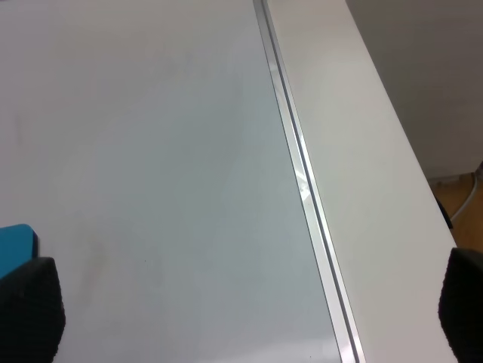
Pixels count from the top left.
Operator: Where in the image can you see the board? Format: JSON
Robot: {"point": [152, 151]}
